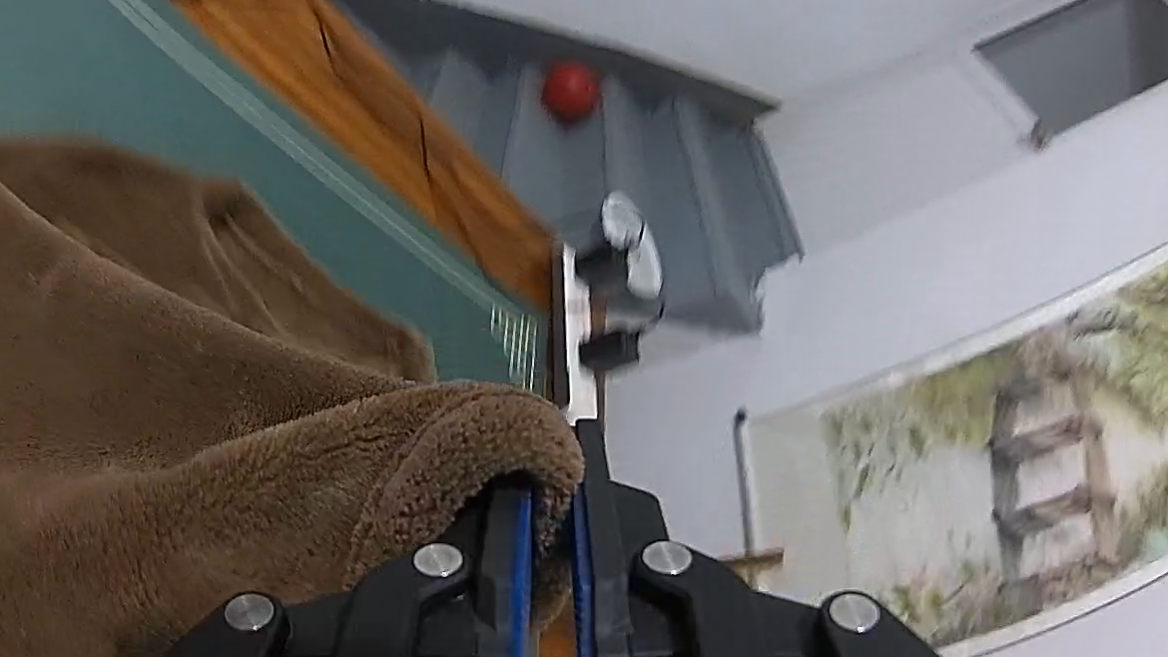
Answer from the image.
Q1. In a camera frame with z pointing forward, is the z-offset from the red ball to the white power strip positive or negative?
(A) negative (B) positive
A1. A

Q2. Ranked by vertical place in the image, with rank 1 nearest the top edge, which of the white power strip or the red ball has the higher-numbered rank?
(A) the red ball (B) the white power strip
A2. B

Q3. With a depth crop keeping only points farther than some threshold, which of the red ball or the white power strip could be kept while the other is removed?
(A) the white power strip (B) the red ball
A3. B

